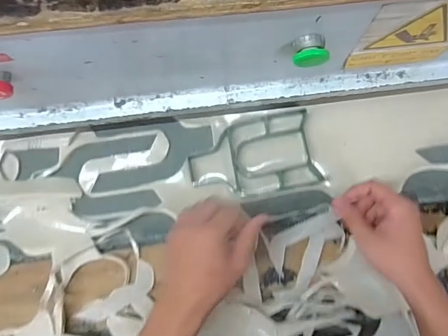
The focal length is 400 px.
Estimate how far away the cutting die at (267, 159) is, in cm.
57.6
